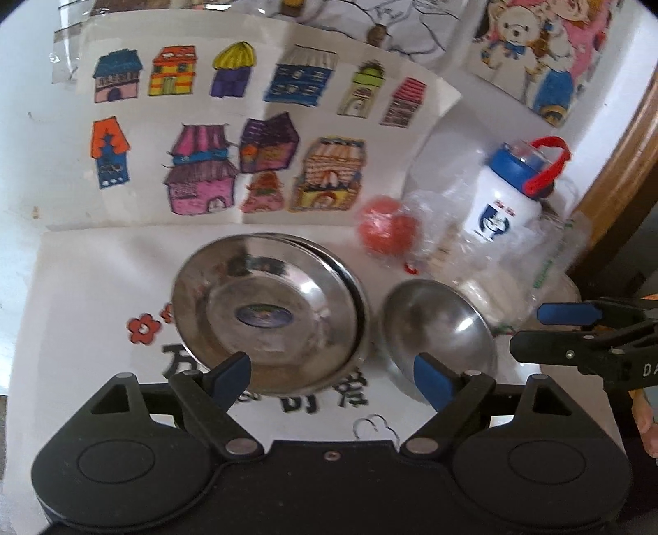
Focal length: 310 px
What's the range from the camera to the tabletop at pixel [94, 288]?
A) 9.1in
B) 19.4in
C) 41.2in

A) 9.1in

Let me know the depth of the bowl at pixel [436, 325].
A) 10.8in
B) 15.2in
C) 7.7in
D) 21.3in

A) 10.8in

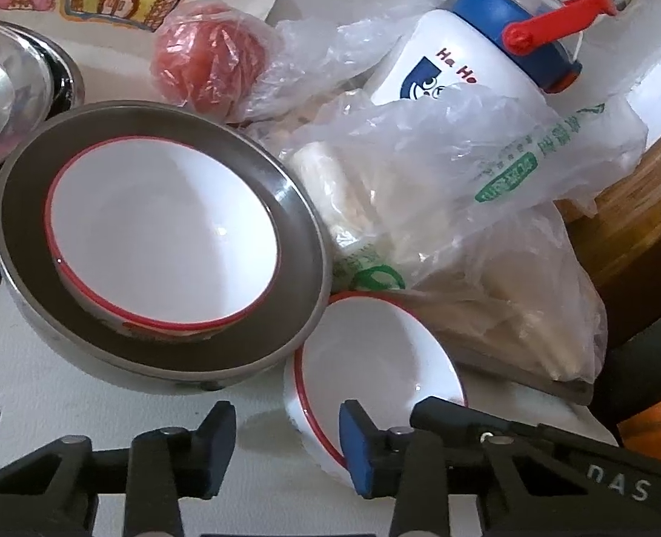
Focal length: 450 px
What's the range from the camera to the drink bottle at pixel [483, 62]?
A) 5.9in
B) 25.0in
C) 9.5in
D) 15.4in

C) 9.5in

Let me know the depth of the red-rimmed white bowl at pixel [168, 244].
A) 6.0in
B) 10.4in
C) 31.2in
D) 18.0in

A) 6.0in

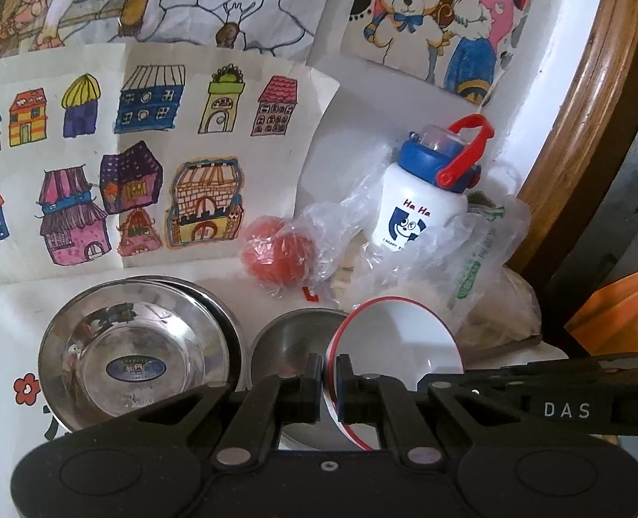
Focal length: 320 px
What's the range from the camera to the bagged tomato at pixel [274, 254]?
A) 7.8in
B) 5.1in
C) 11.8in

C) 11.8in

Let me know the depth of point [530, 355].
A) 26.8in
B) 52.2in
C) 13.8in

C) 13.8in

